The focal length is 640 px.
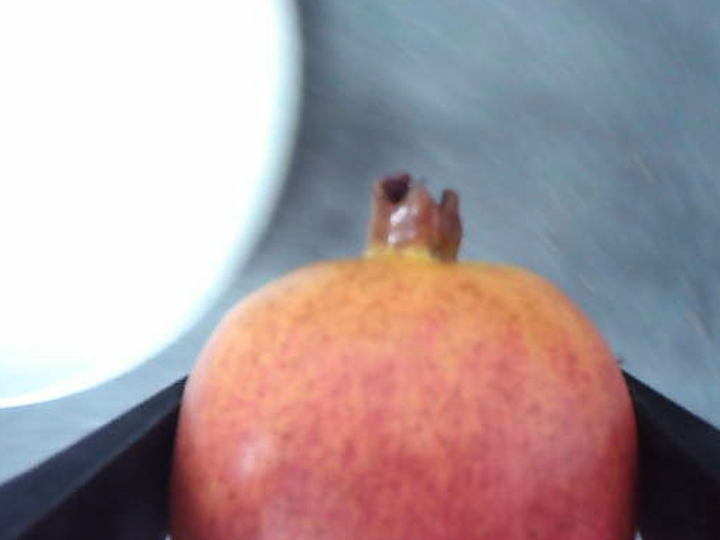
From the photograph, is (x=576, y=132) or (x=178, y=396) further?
(x=576, y=132)

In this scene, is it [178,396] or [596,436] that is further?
[178,396]

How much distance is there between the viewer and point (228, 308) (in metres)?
0.203

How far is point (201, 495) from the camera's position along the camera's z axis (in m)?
0.088

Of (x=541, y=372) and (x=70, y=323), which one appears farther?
(x=70, y=323)

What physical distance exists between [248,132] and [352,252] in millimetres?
46

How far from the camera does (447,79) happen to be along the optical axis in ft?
0.596

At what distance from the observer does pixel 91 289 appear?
0.202 metres

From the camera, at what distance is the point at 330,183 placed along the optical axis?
192mm

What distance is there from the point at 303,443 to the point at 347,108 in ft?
0.417

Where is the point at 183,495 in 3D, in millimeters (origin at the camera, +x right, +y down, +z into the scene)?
(-24, 31, 92)

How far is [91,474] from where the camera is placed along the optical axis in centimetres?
9.0

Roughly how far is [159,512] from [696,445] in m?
0.084

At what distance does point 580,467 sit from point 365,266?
42 millimetres

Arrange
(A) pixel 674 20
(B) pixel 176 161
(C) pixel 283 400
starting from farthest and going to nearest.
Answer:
(B) pixel 176 161
(A) pixel 674 20
(C) pixel 283 400

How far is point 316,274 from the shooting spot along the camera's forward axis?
101 mm

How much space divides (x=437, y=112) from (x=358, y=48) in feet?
0.098

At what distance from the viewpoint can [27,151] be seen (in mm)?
204

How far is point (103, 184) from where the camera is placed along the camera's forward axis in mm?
200

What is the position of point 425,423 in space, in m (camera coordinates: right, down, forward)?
(0.008, 0.019, 0.081)

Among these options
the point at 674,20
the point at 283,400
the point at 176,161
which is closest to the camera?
the point at 283,400

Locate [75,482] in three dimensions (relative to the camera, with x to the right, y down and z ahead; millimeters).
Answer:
(-37, 28, 88)
